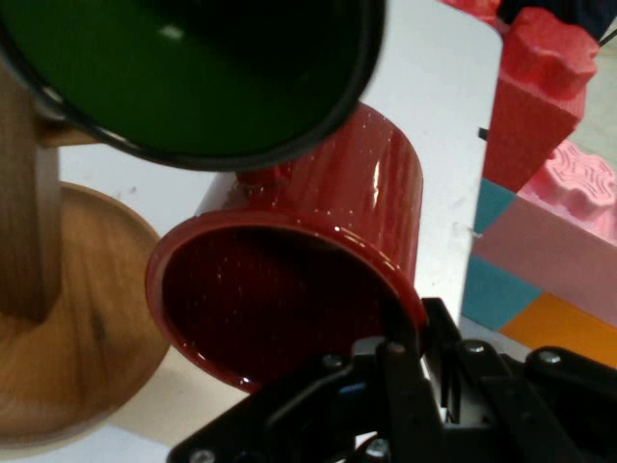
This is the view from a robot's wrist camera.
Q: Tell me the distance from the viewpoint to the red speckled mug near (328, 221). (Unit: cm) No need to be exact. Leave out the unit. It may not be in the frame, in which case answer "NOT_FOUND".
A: 16
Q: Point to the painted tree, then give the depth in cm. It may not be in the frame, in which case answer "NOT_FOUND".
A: NOT_FOUND
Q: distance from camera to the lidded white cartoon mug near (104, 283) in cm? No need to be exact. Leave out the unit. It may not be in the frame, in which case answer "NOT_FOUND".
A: NOT_FOUND
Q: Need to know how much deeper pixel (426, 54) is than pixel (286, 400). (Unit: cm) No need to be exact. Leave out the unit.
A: 45
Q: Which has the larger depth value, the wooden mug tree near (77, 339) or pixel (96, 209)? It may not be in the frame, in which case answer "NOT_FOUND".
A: pixel (96, 209)
